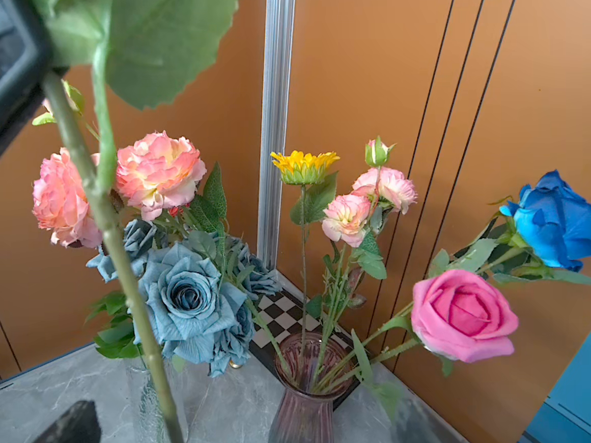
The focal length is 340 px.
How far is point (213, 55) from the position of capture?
0.090 m

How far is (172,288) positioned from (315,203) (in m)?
0.251

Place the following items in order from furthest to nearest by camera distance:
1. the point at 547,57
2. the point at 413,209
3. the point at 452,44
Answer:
1. the point at 413,209
2. the point at 452,44
3. the point at 547,57

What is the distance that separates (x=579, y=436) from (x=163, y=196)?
61.2 centimetres

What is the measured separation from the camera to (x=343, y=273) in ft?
1.564

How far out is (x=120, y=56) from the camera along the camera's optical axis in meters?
0.077

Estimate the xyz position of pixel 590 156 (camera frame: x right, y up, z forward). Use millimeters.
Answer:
(321, 67, 434)

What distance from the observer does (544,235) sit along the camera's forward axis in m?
0.299

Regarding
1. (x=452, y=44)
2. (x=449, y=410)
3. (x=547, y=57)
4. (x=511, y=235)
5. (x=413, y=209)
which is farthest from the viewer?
(x=449, y=410)

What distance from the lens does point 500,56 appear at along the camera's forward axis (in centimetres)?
46.8

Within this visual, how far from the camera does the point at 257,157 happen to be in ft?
2.759

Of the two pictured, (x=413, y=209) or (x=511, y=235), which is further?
(x=413, y=209)

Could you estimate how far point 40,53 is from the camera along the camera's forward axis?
6.3 cm

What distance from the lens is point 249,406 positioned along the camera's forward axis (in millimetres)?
613

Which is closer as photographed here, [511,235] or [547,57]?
[511,235]

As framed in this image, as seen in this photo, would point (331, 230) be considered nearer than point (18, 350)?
Yes

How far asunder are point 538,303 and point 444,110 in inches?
10.88

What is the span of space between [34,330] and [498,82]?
882 millimetres

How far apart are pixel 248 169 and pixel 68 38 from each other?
30.54 inches

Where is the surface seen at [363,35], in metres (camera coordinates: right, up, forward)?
(0.109, 0.292, 0.601)

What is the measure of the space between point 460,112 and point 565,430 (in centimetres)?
43.4

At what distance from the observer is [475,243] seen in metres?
0.374

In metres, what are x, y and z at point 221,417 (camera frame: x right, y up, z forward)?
(-0.134, -0.322, 0.587)
